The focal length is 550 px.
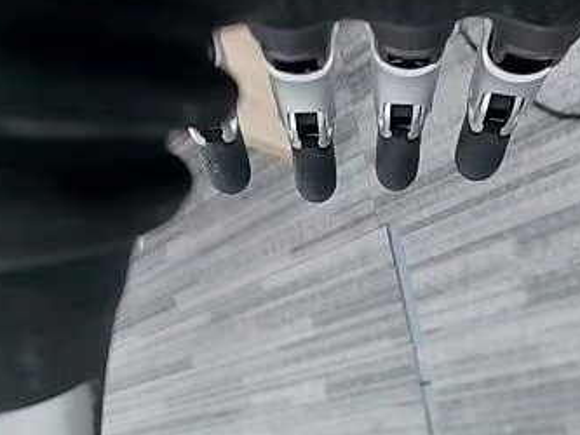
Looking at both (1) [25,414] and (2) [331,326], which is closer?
(1) [25,414]

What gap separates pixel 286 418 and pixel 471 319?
359 millimetres

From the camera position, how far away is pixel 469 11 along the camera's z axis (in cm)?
8.9

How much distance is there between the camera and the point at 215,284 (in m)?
1.026

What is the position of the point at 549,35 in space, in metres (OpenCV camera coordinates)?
(0.049, -0.033, 0.111)

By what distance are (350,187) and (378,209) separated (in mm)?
62

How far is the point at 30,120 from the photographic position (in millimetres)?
52

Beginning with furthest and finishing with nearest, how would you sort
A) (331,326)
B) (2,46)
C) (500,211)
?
(331,326) > (500,211) > (2,46)

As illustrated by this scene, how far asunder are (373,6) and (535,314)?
628mm

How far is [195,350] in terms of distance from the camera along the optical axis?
3.433ft

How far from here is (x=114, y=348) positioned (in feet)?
4.120

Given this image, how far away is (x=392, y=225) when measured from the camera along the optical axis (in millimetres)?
776

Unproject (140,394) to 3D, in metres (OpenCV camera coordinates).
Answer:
(-0.327, 0.382, 1.162)

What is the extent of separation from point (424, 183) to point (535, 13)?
26.73 inches

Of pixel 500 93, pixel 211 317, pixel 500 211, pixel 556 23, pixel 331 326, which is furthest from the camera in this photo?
pixel 211 317

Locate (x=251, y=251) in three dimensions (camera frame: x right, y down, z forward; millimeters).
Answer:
(-67, 60, 967)

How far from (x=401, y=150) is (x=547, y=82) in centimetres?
55.6

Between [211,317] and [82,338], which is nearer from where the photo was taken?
[82,338]

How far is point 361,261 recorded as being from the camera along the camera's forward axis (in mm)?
805

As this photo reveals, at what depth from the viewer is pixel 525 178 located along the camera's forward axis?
0.664 m

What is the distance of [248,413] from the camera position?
0.931 m

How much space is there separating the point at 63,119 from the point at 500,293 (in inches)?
26.61
